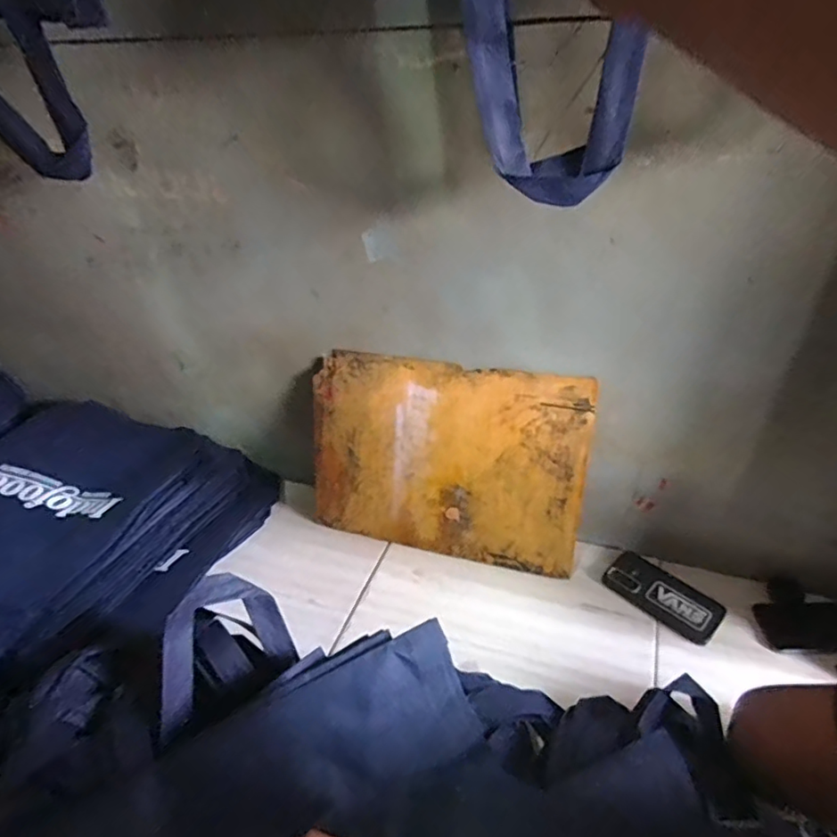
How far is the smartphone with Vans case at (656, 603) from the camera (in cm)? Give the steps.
Edge pixels: (609, 564), (717, 629)
Physical size ≈ 17.7 cm
Size in pixels = √((717 - 609)² + (629 - 564)²) = 126 px
Focal length ≈ 560 px
Depth = focal length × physical size / size in pixels = 560 × 17.7 / 126 = 78.7 cm
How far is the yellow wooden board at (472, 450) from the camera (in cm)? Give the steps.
Edge pixels: (314, 448), (585, 480)
Physical size ≈ 38.9 cm
Size in pixels = √((585 - 314)² + (480 - 448)²) = 273 px
Depth = focal length × physical size / size in pixels = 560 × 38.9 / 273 = 79.8 cm
